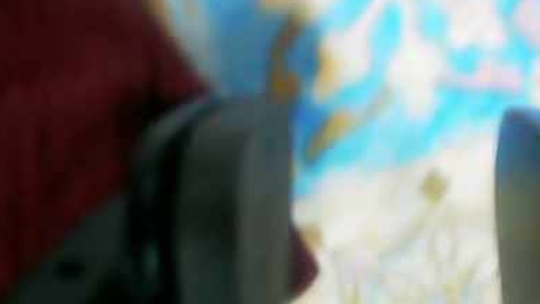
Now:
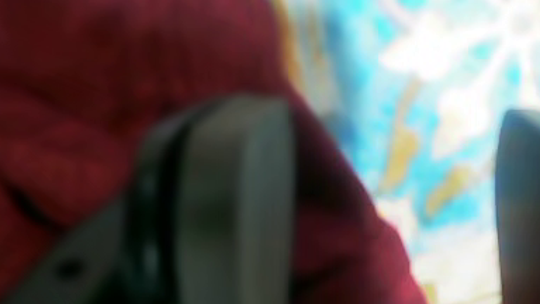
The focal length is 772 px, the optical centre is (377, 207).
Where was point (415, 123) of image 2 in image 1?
[294, 66]
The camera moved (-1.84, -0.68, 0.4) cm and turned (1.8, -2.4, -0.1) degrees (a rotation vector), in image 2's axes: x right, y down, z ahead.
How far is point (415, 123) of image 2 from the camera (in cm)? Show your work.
Match in image 1: (294, 66)
Lens distortion: small
Without the rotation = (294, 66) rotated by (-1.8, 2.4, 0.1) degrees = (327, 91)
Parallax in x = 327 - 415 = -88 px
Pixels from centre = 327 - 377 = -50 px
Depth = (focal length * move right - pixels from centre * move ahead) / parallax = (772 * (-1.84) - (-50) * 0.4) / (-88) = (-1420.48 - (-20)) / (-88) = -1400.48 / (-88) = 15.9 cm
